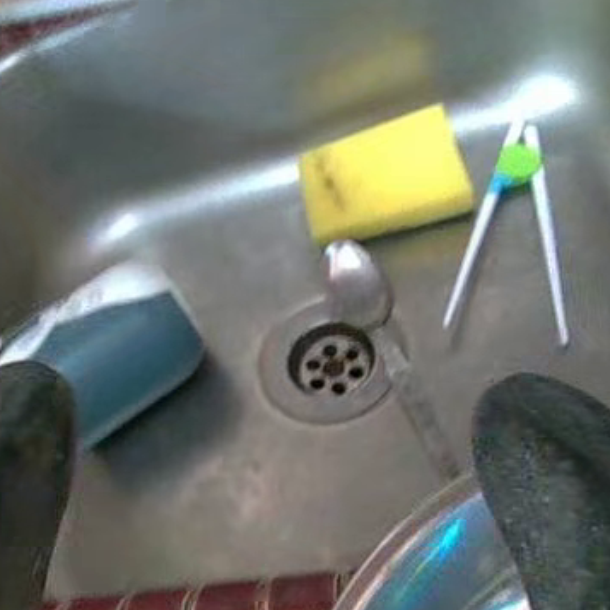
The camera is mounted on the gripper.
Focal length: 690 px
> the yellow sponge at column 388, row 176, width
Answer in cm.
9.1 cm.
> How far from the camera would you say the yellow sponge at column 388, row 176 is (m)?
0.397 m.
